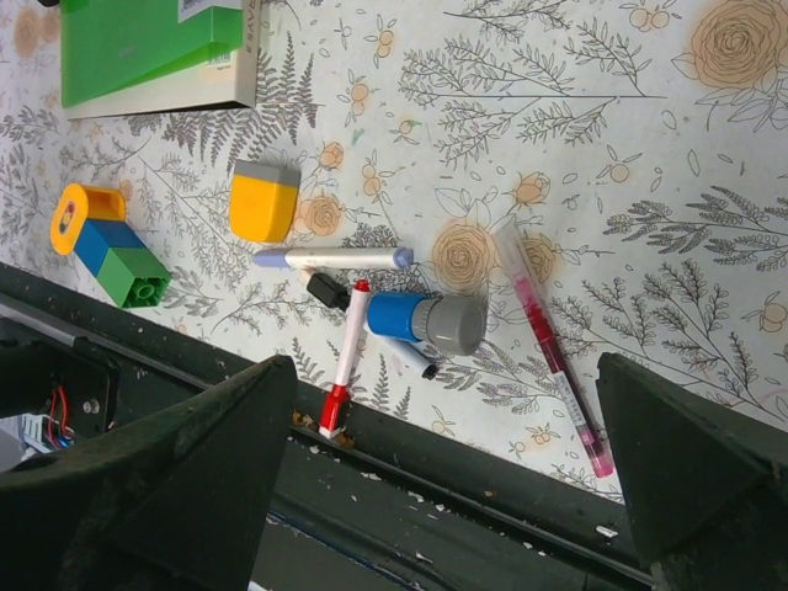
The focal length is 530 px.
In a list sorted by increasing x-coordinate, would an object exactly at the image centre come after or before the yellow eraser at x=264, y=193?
After.
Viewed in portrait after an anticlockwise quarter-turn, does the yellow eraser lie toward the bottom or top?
Bottom.
